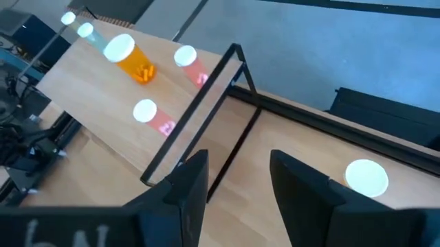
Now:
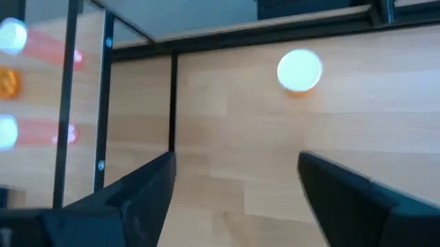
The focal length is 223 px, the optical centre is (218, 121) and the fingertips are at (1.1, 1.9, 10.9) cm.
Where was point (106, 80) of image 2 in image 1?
[217, 108]
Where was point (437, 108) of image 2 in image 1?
out of view
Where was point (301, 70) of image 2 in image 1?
[369, 180]
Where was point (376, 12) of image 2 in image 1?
out of view
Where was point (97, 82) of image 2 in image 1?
[211, 106]
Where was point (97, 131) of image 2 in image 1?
[192, 139]
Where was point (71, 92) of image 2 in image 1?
[197, 107]
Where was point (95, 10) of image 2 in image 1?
[237, 59]
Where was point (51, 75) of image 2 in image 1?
[176, 80]
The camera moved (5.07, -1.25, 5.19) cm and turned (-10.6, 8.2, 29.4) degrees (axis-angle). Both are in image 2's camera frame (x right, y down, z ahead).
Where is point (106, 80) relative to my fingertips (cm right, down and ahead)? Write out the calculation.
Match in image 1: (217, 108)
Lens distortion: small
Without the rotation = (217, 108) rotated by (10.6, -8.2, -29.4) degrees = (168, 78)
Parallax in x = 168 − 106 = 62 px
Pixels from centre = 168 − 218 = -50 px
Depth = (focal length × move right − pixels from centre × move ahead) / parallax = (223 × 5.07 − (-50) × 5.19) / 62 = (1130.61 − (-259.5)) / 62 = 1390.11 / 62 = 22.4 cm
Right of the camera = (x − centre x) × depth / focal length = (106 − 218) × 22.4 / 223 = -11.3 cm
Down from the camera = (y − centre y) × depth / focal length = (80 − 121) × 22.4 / 223 = -4.1 cm
Offset = (right, down, depth) − fingertips = (-11.3, -4.1, 22.4) − (1.1, 1.9, 10.9) = (-12.4, -6.0, 11.5) cm
Is that point where the fingertips would close? no
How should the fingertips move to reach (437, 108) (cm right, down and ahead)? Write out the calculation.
Match in image 1: out of view, so can't triangulate
Depth by eye ≈ 22.7 cm
Right of the camera ≈ 22.6 cm
Down from the camera ≈ -1.3 cm
Offset = (right, down, depth) − fingertips = (22.6, -1.3, 22.7) − (1.1, 1.9, 10.9) = (21.5, -3.2, 11.8) cm
Is that point where the fingertips would close? no
